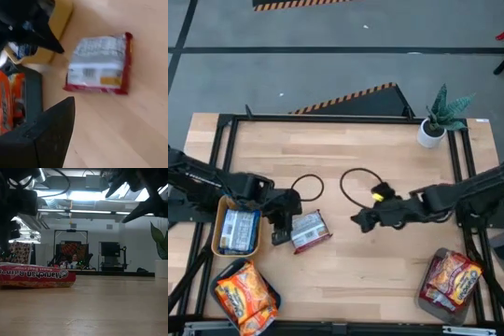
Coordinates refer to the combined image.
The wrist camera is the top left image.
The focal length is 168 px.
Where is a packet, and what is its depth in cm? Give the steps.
Position in the image: (101, 64)
Edge pixels: (96, 90), (100, 37)
Size in the image = sqrt((100 - 96)**2 + (90 - 37)**2) = 53 px
True size ~ 9.4 cm
Depth = focal length * true size / size in the image = 168 * 9.4 / 53 = 29.8 cm
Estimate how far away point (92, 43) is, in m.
0.30
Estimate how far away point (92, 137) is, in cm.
31.9
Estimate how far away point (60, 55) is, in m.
0.42
